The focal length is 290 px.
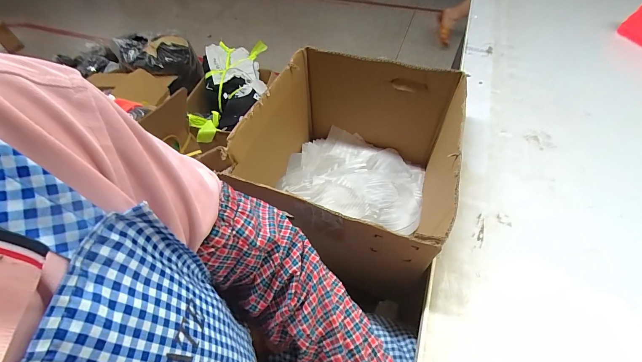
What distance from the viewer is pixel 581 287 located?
0.42 meters

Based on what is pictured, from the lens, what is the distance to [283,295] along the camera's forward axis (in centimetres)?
30.1

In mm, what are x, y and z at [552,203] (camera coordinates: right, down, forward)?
(399, 39, 501)

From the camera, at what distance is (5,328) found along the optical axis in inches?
4.79

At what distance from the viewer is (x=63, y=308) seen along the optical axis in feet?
0.45

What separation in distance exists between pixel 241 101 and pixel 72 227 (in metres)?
1.37

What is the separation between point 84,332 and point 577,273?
57.4 cm

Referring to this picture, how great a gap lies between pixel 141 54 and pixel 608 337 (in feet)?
6.68

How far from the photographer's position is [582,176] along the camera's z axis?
1.718 ft

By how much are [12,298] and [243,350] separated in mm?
180

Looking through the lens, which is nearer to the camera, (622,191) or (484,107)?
(622,191)

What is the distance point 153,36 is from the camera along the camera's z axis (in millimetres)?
1597

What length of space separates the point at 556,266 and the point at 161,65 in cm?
189.4

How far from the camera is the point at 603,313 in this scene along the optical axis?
15.57 inches

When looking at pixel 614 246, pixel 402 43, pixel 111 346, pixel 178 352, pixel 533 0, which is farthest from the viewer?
pixel 402 43

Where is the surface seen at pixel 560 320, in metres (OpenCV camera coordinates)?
(0.320, 0.186, 0.389)

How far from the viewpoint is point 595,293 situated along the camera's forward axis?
0.41 m

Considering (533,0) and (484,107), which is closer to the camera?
(484,107)

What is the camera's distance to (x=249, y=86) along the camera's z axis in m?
1.44

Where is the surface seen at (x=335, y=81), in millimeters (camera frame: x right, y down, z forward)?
(36, -242, 705)

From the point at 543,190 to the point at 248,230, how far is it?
523 millimetres

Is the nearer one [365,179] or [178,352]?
[178,352]

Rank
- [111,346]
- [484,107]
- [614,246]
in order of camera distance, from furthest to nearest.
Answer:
[484,107] → [614,246] → [111,346]
